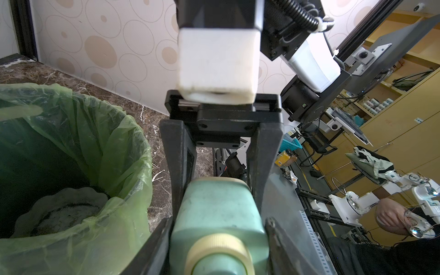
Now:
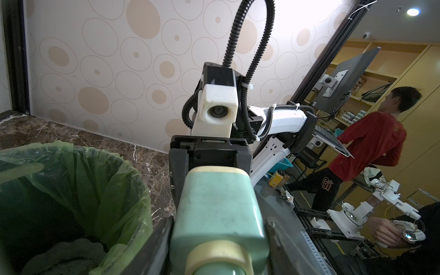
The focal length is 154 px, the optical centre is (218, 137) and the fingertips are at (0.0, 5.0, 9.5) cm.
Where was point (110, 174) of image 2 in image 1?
[112, 127]
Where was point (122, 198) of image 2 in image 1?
[125, 153]
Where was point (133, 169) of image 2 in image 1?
[135, 126]
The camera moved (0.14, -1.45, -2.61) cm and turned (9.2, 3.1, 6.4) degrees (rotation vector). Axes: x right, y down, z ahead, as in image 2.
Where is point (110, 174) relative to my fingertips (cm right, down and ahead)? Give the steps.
Same point in image 1: (112, 127)
Lens distortion: small
Corrected for the turn = (112, 127) rotated by (-9.2, -3.1, -6.4) degrees = (99, 165)
Disparity in x = 99 - 110 = -11 px
Pixels from centre = 99 - 218 = -119 px
Depth = (focal length * move right - pixels from centre * move ahead) / disparity = (154 * 0.14 - (-119) * (-2.61)) / (-11) = (21.56 - 310.59) / (-11) = -289.03 / (-11) = 26.3 cm
Right of the camera ~ -18.5 cm
Down from the camera ~ 5.9 cm
Offset = (right, down, depth) - fingertips = (-18.5, 5.9, 26.3) - (0.0, 5.0, 9.5) = (-18.5, 0.9, 16.8) cm
If I closed now, would that point be between the fingertips? no
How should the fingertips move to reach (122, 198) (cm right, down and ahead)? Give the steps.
Same point in image 1: (125, 153)
Lens distortion: small
Corrected for the turn = (125, 153) rotated by (-9.2, -3.1, -6.4) degrees = (114, 191)
Disparity in x = 114 - 122 = -8 px, too small to triangulate
Estimated depth ~ 26.7 cm
Right of the camera ~ -16.6 cm
Down from the camera ~ 9.9 cm
Offset = (right, down, depth) - fingertips = (-16.6, 9.9, 26.7) - (0.0, 5.0, 9.5) = (-16.6, 4.9, 17.2) cm
If I closed now, would that point be between the fingertips? no
